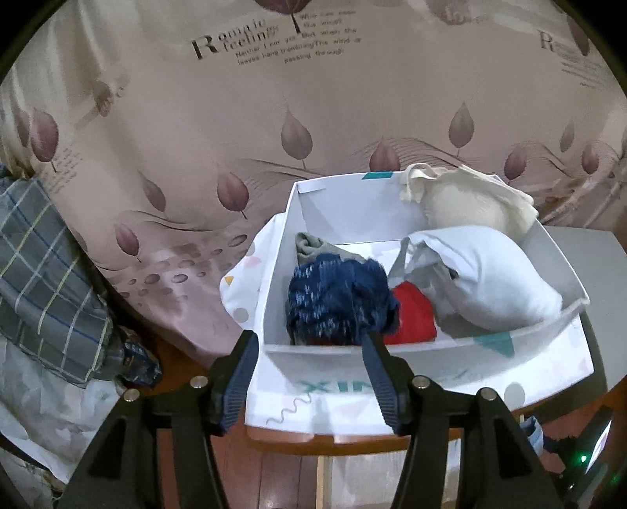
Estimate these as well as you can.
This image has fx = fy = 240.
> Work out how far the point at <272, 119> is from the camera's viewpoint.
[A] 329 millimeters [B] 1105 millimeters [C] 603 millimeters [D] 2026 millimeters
A
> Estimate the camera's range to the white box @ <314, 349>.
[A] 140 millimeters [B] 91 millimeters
A
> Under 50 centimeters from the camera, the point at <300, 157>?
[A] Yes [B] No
A
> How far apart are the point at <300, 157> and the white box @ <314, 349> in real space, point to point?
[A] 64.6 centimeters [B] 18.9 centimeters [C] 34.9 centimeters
C
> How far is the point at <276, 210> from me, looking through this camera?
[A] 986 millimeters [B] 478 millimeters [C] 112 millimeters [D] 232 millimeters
B
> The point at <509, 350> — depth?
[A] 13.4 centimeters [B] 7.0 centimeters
A
